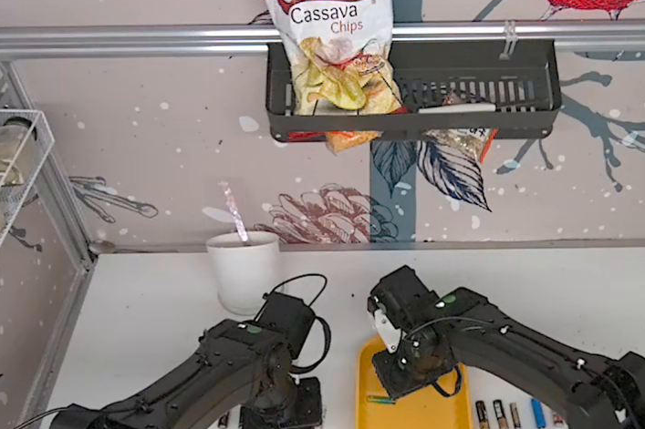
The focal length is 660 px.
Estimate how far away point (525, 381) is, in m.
0.666
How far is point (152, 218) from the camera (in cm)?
124.0
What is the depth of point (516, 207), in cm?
124.2
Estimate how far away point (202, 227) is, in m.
1.249
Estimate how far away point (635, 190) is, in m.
1.222
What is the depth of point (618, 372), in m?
0.613
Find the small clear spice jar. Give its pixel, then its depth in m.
(12, 141), 0.884 m
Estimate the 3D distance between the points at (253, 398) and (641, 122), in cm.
83.8
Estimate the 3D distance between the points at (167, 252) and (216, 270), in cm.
23.1
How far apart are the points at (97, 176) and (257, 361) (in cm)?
68.8
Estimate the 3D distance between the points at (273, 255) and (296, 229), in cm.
23.9
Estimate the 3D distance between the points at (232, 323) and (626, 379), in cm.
40.5
